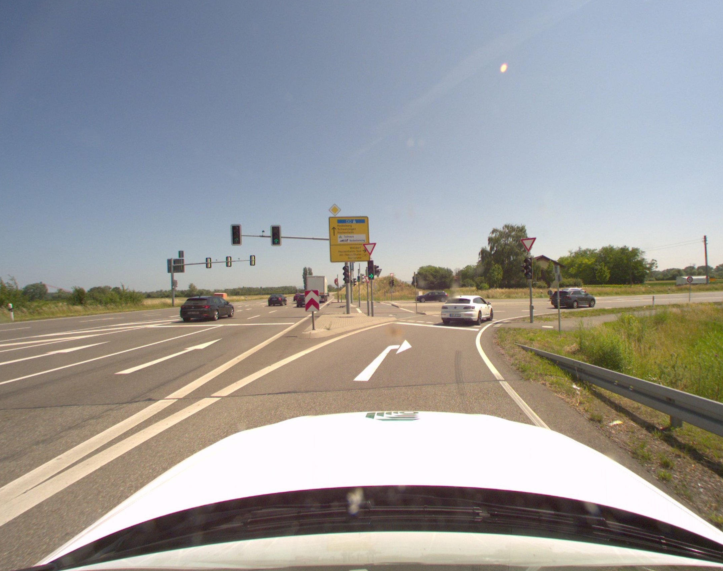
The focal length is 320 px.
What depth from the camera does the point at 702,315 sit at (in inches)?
762

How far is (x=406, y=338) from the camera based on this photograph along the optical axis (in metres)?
10.6

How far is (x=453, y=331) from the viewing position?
40.6 feet

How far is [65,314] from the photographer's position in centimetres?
2732

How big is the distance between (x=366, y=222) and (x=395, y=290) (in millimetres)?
50003

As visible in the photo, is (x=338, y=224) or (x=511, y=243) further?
(x=511, y=243)

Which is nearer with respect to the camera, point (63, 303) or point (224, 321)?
point (224, 321)

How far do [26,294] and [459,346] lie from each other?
1288 inches

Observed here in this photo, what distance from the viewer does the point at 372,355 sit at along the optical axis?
7788mm

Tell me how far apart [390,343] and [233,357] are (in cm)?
421

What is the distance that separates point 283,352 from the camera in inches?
339

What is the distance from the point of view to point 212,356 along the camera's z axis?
329 inches

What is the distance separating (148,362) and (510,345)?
8866mm

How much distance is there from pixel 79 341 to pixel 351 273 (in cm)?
3399

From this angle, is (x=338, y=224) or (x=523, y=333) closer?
(x=523, y=333)

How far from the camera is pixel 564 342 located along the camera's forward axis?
9942 millimetres

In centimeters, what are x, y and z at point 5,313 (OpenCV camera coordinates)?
(-2307, 179, 2320)

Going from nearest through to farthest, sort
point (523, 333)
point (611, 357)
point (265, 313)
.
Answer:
point (611, 357)
point (523, 333)
point (265, 313)

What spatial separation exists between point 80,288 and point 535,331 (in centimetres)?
3847

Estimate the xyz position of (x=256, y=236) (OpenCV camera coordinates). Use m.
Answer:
(-6.72, -3.18, 21.89)

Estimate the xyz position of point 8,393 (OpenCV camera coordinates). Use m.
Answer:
(-5.59, 1.71, 5.65)

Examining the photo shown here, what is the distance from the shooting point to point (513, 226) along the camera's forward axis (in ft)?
236

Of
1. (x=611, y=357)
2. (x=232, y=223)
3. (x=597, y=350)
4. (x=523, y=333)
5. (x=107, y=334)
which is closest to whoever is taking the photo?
(x=611, y=357)
